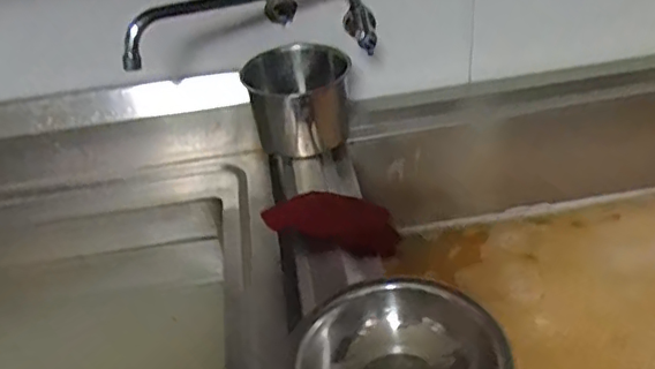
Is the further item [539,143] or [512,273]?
[539,143]

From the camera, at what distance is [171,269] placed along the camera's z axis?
3.421 ft

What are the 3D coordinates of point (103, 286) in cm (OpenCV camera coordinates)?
(-37.4, 17.0, 108.4)

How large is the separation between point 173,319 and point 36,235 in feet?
0.899

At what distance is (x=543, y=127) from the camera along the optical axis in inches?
42.72

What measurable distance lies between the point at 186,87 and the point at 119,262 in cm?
29.8

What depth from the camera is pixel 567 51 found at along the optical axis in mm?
1095

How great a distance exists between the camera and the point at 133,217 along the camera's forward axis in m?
0.958

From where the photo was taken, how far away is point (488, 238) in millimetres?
1069

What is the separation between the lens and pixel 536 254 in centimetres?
103.0

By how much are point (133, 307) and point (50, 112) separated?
35.6cm

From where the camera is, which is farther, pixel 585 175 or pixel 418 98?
pixel 585 175

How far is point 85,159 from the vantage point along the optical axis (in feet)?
3.240

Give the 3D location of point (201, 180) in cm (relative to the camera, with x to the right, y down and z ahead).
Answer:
(-19.9, -0.6, 102.5)

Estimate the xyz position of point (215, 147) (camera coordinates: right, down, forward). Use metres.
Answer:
(-0.177, -0.059, 1.026)

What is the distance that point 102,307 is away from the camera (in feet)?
3.698

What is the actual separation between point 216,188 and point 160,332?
0.348 m

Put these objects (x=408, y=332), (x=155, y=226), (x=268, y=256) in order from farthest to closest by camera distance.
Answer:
(x=155, y=226), (x=268, y=256), (x=408, y=332)

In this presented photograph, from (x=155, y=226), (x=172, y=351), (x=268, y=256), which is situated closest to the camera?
(x=268, y=256)

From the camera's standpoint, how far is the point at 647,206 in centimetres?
108.0

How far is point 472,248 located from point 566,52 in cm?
37.2

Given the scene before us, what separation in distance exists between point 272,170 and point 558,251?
1.539 feet

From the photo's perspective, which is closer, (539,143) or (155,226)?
(155,226)
